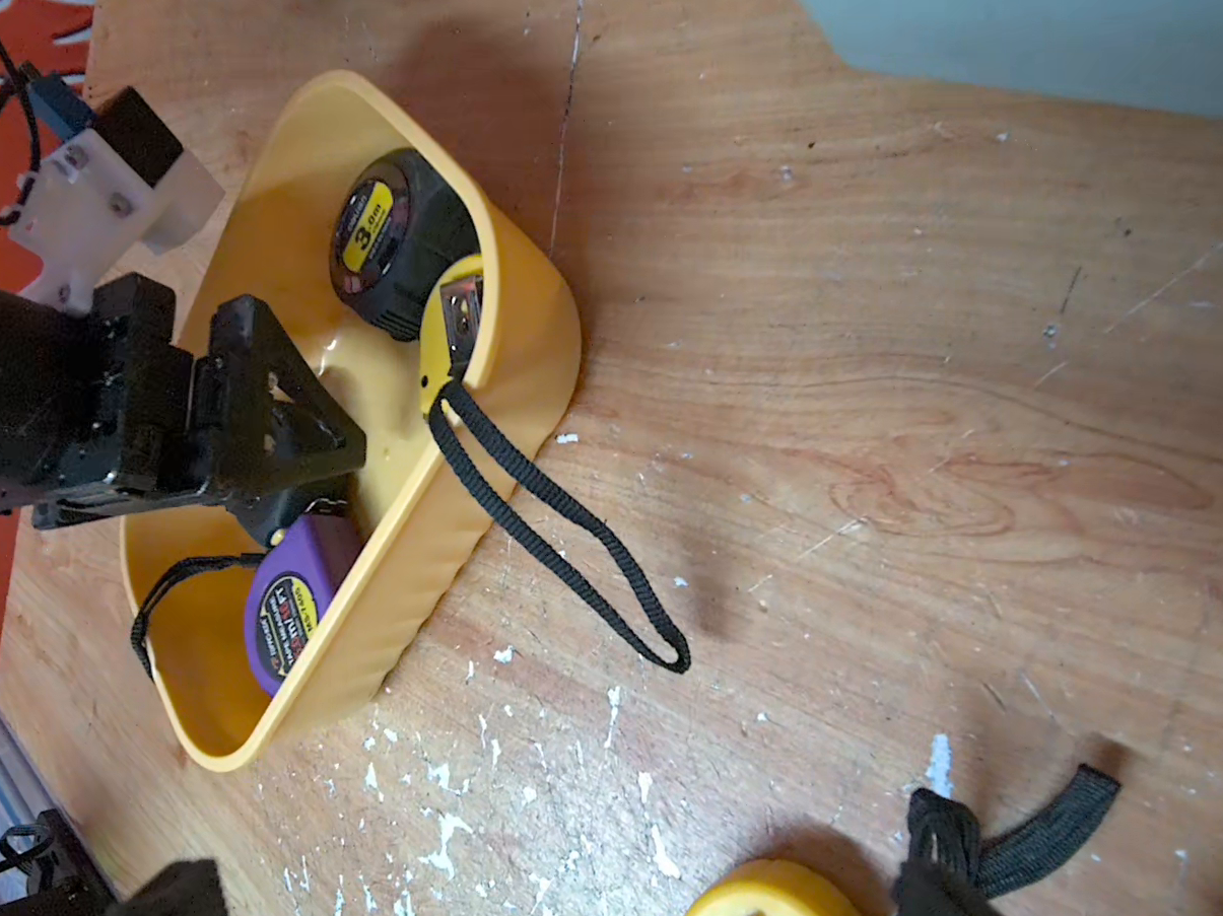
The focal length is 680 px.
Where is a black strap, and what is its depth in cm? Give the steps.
Position in the image: (523, 470)
Edge pixels: (433, 405), (690, 663)
Span in the image = sqrt((690 - 433)^2 + (663 - 405)^2) = 364 px
Real span: about 11.0 cm
Depth = focal length * real span / span in the image = 680 * 11.0 / 364 = 20.5 cm
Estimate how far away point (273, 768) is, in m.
0.362
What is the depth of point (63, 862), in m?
0.497
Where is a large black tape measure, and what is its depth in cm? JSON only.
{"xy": [401, 233], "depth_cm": 26.7}
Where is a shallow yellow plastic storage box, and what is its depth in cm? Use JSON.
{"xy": [421, 520], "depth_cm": 23.1}
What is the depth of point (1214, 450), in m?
0.154
